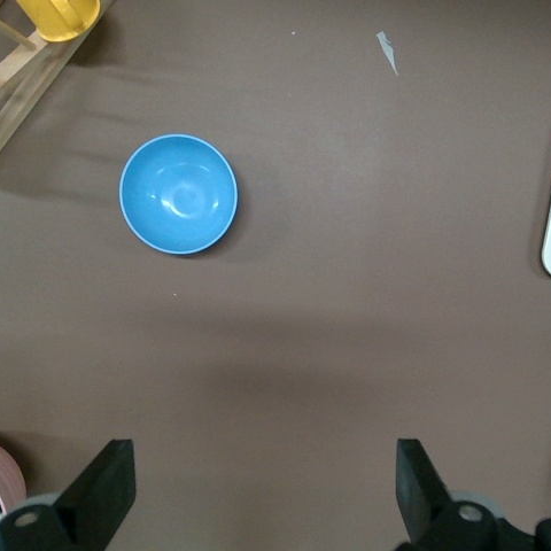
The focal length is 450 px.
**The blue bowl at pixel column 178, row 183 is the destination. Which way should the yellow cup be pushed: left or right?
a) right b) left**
a) right

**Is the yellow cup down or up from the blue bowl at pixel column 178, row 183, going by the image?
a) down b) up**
b) up

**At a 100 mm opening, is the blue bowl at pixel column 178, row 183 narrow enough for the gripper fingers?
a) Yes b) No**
b) No

